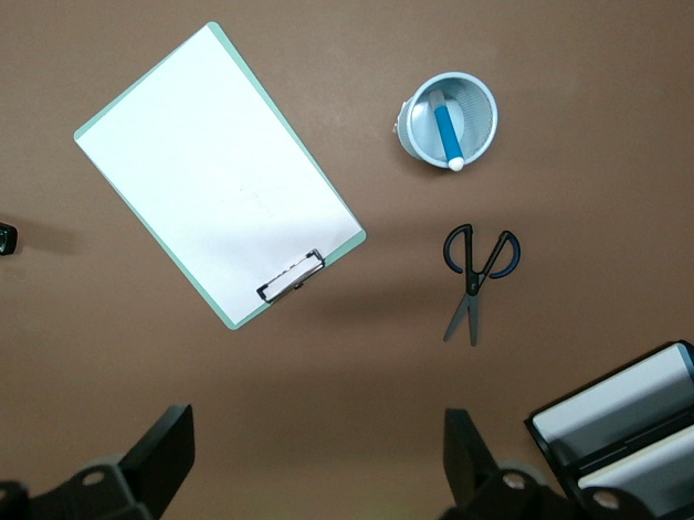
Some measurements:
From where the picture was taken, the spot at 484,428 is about 23.7 in away.
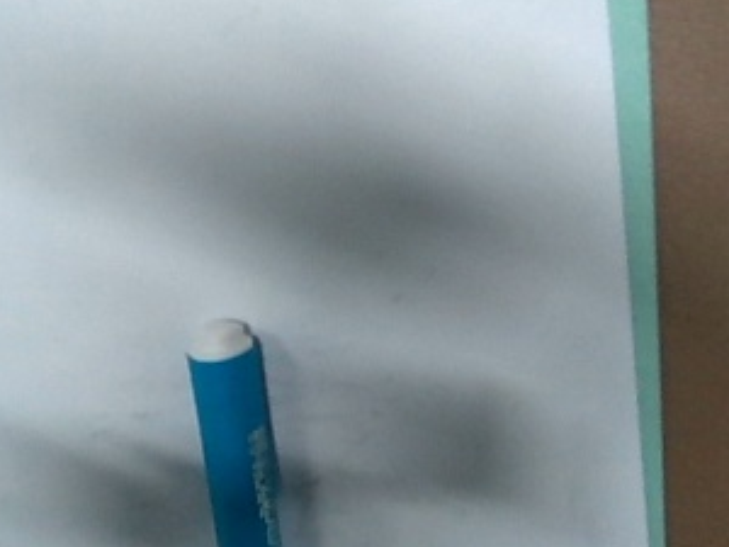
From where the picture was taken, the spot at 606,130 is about 8.2 in away.
